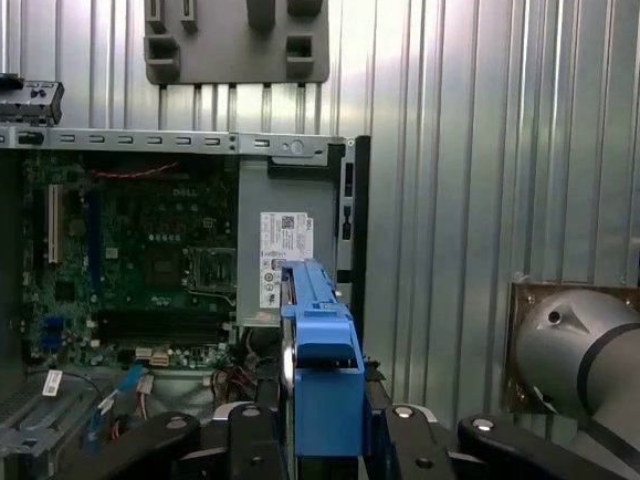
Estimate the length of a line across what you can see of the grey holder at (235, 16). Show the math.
Real span ≈ 20.1 cm
Opposite edges: (145, 17), (327, 17)
Span in the image = 327 - 145 = 182 px
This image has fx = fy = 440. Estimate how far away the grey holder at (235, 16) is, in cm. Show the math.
Depth = focal length × real span / span in the image = 440 × 20.1 / 182 = 48.6 cm
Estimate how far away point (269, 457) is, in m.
0.091
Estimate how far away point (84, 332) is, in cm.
49.0
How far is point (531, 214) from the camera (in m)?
0.515
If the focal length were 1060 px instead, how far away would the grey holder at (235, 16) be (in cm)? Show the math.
Depth = focal length × real span / span in the image = 1060 × 20.1 / 182 = 117.1 cm
